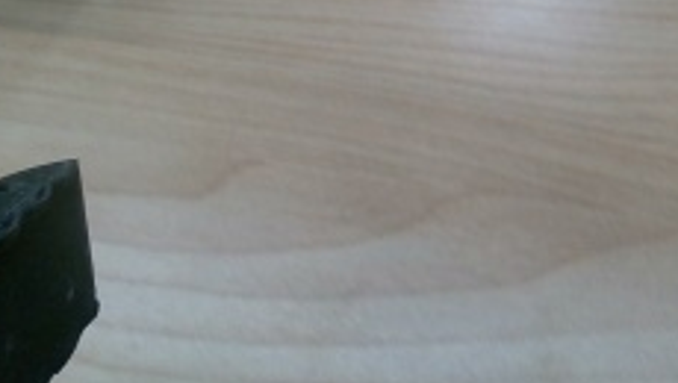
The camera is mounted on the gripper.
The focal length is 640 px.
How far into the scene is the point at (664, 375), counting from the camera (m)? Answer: 0.131m
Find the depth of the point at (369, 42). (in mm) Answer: 181mm
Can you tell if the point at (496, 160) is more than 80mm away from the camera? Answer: yes
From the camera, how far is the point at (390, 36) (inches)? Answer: 7.1in
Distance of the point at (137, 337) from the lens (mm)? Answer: 143mm
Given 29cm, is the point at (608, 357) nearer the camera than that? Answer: yes
